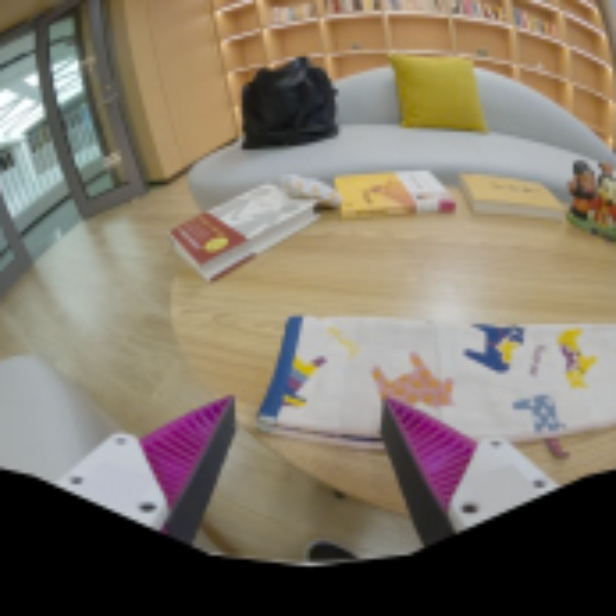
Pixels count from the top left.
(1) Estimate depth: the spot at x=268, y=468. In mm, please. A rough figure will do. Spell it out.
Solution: Six hundred ninety-five millimetres
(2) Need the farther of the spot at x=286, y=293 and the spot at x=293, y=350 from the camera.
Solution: The spot at x=286, y=293
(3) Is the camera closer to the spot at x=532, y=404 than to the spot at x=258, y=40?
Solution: Yep
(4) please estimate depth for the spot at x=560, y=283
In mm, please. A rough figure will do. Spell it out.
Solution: Three hundred twenty millimetres
